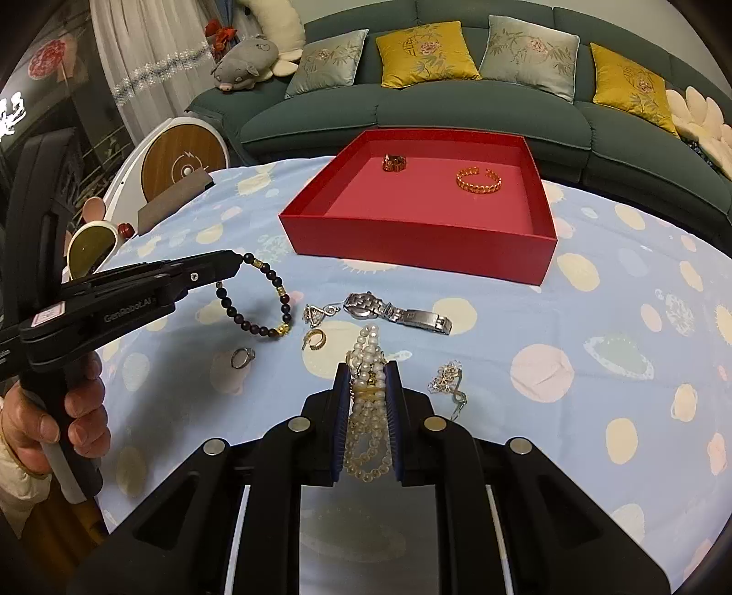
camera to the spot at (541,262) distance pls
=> 18.4 centimeters
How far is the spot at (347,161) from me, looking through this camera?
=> 35.0 centimeters
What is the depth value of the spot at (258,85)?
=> 106.7 centimeters
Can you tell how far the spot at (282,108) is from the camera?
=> 100.3 centimeters
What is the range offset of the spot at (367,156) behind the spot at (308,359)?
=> 19.3 centimeters
